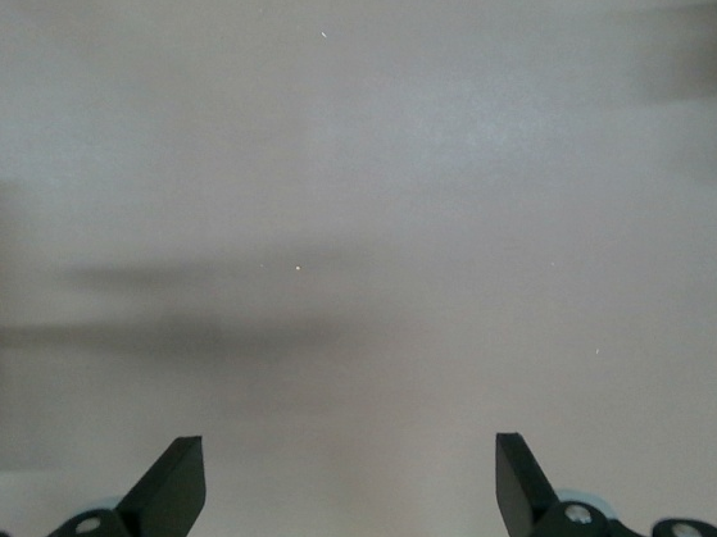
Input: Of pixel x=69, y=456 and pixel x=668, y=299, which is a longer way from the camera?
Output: pixel x=69, y=456
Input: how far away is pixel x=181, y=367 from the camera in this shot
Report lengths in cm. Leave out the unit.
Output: 65.4
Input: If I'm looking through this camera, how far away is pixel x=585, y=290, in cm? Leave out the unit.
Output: 59.8
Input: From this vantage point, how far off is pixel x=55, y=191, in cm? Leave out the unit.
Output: 62.0
